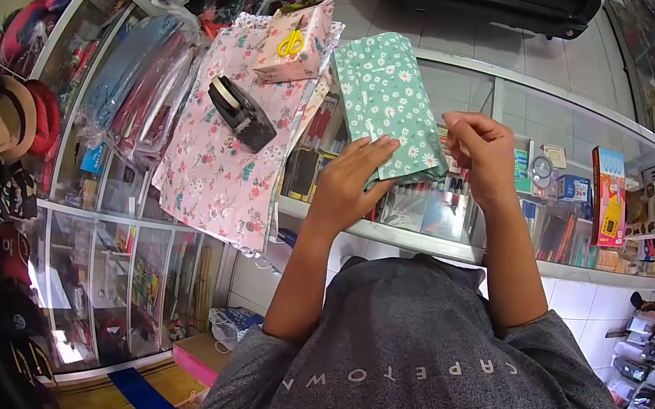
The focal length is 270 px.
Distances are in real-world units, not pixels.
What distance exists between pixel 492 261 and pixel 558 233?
38.1cm

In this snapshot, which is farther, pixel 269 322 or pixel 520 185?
pixel 520 185

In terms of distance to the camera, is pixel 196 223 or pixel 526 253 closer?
pixel 526 253

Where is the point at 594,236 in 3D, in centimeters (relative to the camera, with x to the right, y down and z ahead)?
(46.7, 7.5, 29.1)

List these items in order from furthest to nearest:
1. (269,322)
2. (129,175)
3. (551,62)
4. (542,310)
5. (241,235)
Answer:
(551,62), (129,175), (241,235), (269,322), (542,310)

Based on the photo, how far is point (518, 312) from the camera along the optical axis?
0.965 ft

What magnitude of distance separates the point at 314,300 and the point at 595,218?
0.515 m

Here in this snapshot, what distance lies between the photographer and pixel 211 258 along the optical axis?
1.564m

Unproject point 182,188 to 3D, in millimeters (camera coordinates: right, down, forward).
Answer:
(-326, -28, 531)

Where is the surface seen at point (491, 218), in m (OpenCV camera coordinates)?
(0.205, 0.022, 0.291)

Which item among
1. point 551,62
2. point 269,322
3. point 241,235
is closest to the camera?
point 269,322

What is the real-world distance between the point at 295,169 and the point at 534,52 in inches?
76.23

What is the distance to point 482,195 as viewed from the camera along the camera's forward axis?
28.9 centimetres

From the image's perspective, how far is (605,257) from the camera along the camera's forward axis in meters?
0.418

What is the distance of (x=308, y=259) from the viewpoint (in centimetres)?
38.8

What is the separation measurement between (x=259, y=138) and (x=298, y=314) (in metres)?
0.315

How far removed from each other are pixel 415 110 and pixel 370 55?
132 mm

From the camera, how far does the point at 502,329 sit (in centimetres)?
30.9

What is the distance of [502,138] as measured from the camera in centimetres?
26.2

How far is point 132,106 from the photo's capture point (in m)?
0.466

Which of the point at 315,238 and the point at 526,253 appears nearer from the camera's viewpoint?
the point at 526,253

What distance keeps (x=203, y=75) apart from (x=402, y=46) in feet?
1.578

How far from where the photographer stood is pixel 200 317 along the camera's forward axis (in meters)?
1.510
